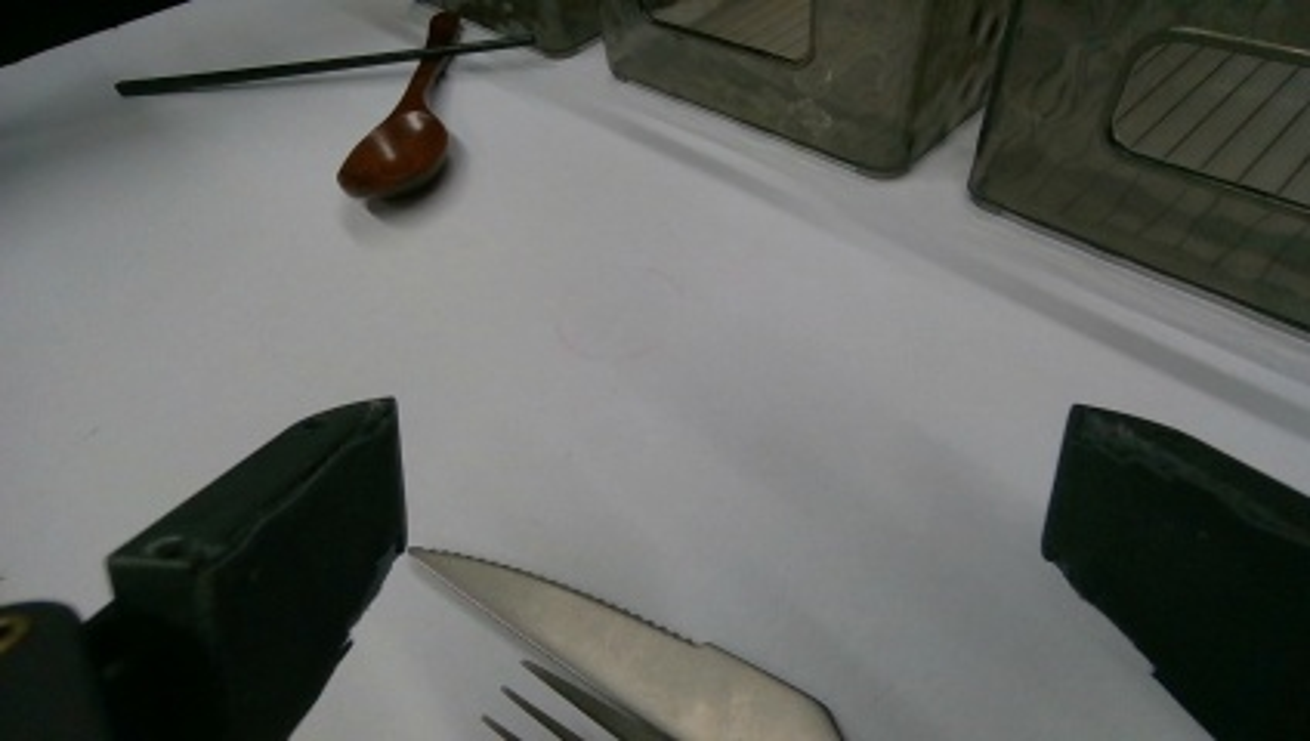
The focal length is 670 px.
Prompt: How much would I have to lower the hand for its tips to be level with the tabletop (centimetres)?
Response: approximately 5.0 centimeters

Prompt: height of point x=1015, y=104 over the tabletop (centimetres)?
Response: approximately 3.4 centimeters

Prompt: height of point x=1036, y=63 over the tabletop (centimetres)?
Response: approximately 4.6 centimeters

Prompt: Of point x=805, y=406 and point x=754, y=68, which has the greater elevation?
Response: point x=754, y=68

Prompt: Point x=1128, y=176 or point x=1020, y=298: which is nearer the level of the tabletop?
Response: point x=1020, y=298

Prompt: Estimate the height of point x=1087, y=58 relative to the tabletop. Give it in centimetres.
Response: approximately 5.0 centimeters

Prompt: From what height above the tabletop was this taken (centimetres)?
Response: approximately 14.0 centimeters

